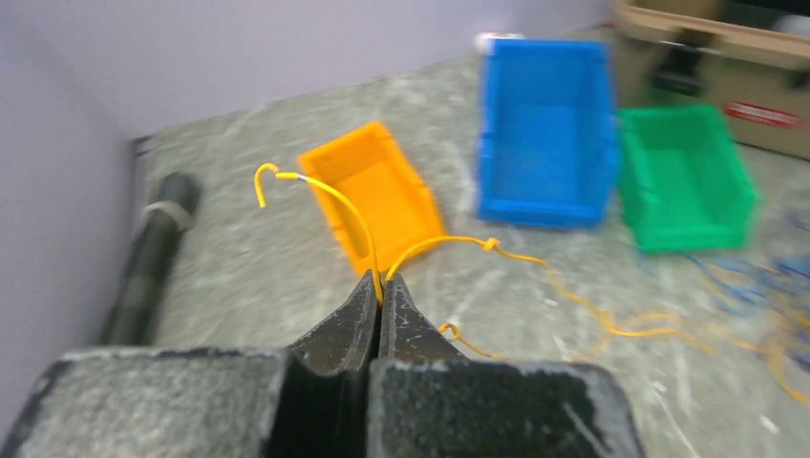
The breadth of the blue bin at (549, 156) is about 151 mm.
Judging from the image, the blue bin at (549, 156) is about 251 mm long.
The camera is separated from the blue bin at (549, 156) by 596 mm.
